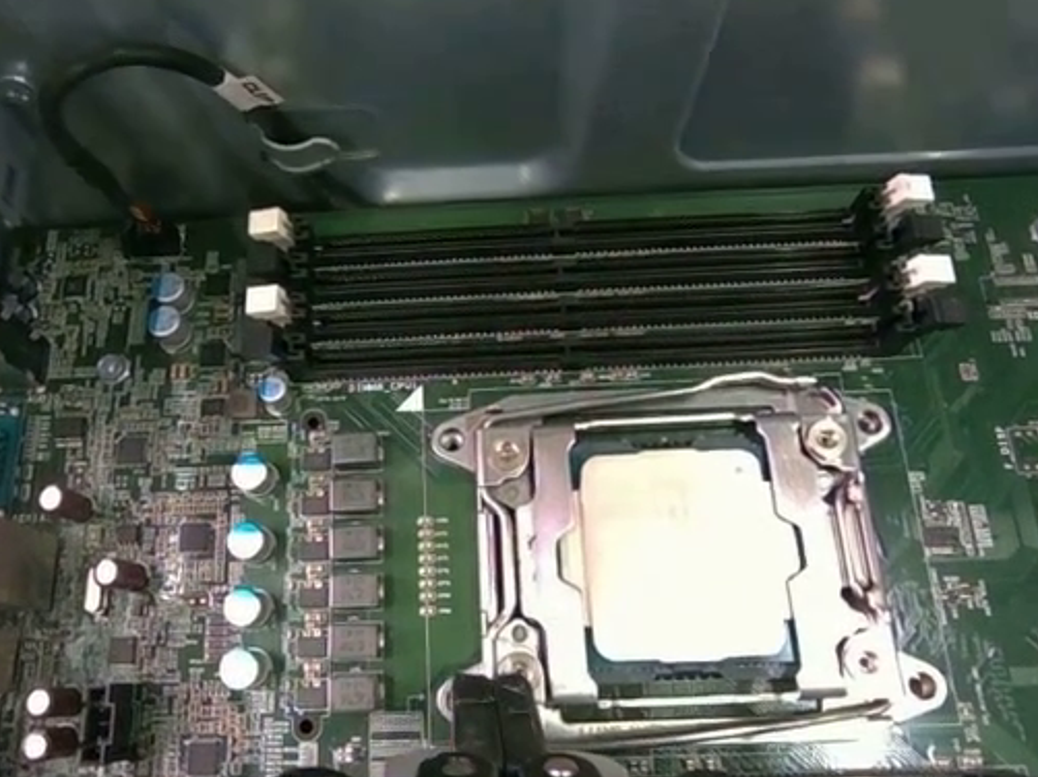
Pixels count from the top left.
[INFO] cpu (x, y): <687, 550>
